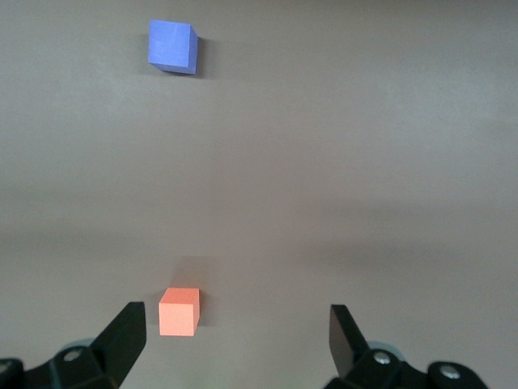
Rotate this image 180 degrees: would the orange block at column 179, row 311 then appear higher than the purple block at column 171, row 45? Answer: Yes.
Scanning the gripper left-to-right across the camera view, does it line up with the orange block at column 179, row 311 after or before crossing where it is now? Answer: Before.
